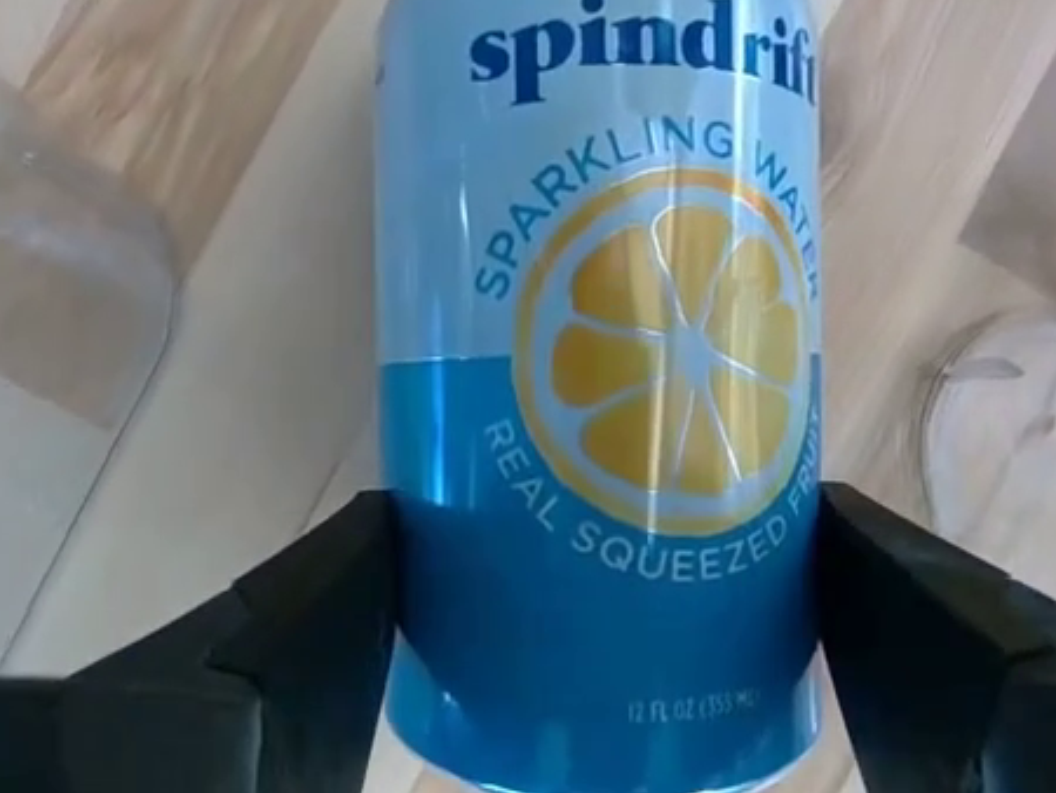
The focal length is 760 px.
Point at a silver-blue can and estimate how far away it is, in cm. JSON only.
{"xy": [599, 97], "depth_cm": 8.1}
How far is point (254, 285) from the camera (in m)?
0.136
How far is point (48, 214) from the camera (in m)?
0.135
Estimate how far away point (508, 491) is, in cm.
8.5
